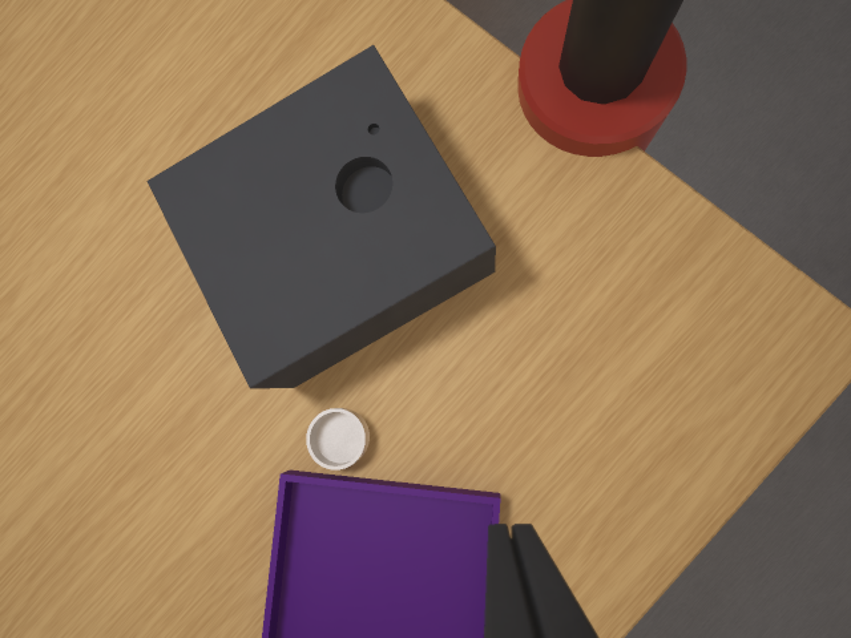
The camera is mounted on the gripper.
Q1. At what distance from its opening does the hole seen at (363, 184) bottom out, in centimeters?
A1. 1.3

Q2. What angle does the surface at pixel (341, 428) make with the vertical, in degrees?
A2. 90

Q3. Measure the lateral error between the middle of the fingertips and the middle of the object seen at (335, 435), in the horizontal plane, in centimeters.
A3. 8.7

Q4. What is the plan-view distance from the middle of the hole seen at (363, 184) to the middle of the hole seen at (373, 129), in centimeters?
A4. 2.8

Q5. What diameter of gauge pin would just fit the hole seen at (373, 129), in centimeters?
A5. 0.6

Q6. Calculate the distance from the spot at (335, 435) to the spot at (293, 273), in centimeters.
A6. 10.0

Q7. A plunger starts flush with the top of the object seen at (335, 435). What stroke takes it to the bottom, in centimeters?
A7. 1.0

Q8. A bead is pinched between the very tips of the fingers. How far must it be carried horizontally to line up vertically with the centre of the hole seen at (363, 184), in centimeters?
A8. 13.7

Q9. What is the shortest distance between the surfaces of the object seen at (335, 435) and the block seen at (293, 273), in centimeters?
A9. 2.2

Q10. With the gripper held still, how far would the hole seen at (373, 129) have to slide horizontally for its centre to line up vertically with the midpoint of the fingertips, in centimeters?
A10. 16.1

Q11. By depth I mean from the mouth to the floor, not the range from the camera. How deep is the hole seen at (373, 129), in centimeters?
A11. 0.4

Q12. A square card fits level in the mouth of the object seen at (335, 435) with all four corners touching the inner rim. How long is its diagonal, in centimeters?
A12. 2.9

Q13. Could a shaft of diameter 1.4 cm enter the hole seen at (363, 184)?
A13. yes

